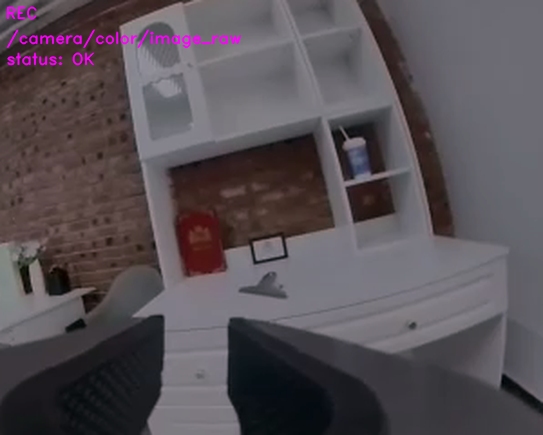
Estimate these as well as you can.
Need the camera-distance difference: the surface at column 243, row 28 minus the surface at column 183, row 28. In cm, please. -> 23.0 cm
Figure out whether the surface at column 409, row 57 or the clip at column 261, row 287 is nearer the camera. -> the clip at column 261, row 287
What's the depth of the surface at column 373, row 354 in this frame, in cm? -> 8.2 cm
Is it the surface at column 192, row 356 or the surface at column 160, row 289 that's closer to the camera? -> the surface at column 192, row 356
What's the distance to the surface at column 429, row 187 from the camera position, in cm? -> 133.1 cm
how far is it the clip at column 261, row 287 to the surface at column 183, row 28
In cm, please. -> 102.6 cm
